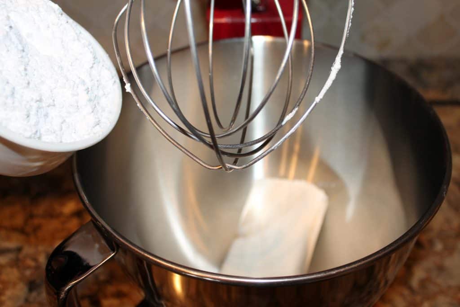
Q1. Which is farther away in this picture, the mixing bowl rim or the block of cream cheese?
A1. block of cream cheese

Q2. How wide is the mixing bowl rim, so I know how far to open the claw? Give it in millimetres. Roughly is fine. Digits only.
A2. 182

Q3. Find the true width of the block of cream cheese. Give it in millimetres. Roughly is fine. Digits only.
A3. 63

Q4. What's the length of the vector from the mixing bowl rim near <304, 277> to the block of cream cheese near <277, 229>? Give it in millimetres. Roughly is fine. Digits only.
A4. 172

